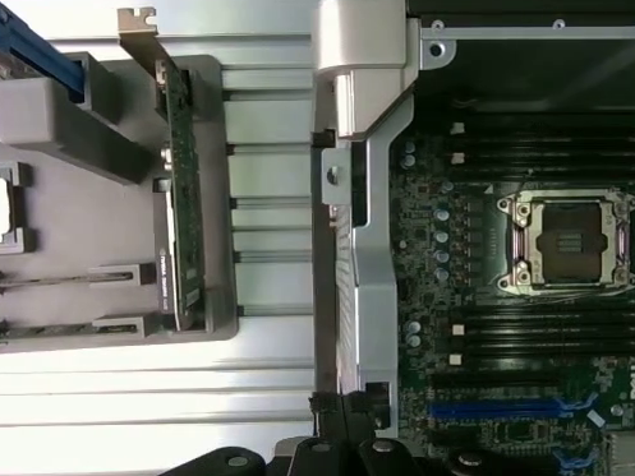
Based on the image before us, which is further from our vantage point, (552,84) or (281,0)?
(281,0)

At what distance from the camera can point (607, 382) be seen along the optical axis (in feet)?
1.168

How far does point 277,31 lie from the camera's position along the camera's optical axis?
0.373 meters

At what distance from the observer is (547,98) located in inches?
13.30

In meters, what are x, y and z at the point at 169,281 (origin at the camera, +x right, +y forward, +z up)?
(-0.086, 0.290, -0.025)

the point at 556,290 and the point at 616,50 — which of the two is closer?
the point at 616,50

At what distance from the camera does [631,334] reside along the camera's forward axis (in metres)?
0.354

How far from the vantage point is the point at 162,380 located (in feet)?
1.205

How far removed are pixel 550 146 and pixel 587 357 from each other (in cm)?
15.4

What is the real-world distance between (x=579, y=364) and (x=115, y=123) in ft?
1.228

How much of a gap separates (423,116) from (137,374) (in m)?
0.279

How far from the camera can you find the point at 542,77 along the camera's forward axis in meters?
0.277

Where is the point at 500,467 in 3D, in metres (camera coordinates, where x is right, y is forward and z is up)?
(0.037, 0.098, -0.046)

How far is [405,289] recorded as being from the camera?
13.61 inches

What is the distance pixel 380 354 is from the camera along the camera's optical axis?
0.666ft

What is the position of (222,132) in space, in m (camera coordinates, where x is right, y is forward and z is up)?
(-0.069, 0.369, 0.077)

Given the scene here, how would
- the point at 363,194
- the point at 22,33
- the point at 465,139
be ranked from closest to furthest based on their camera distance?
the point at 363,194
the point at 22,33
the point at 465,139

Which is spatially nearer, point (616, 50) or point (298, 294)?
point (616, 50)

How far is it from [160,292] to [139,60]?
13.1cm

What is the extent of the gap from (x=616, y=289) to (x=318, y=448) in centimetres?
32.8

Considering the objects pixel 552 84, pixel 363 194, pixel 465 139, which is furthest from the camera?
pixel 465 139

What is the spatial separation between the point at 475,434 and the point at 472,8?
0.281 meters

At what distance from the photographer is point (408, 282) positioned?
35.2 cm
